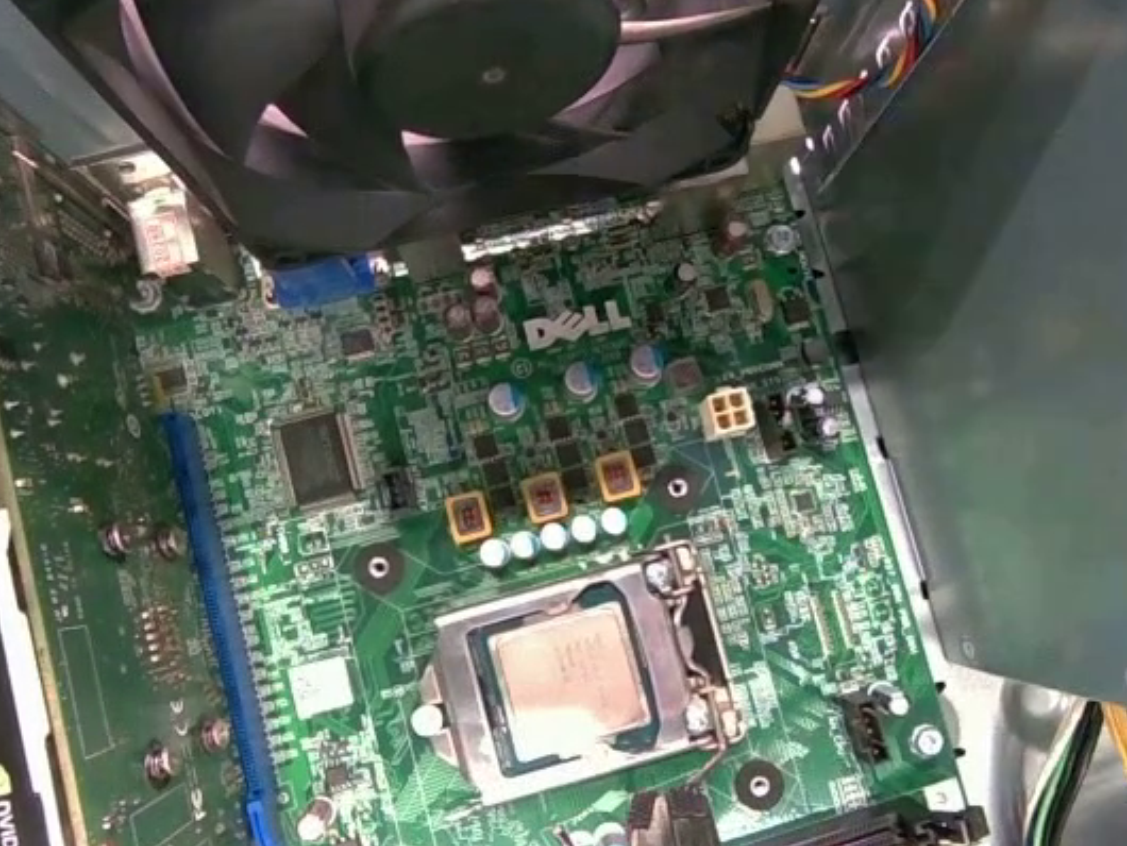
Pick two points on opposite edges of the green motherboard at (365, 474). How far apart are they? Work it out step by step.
Real size ≈ 17.9 cm
Endpoints: (22, 558), (838, 359)
Size in pixels = √((838 - 22)² + (558 - 359)²) = 840 px
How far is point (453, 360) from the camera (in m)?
0.209
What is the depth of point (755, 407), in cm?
21.2
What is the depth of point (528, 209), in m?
0.167
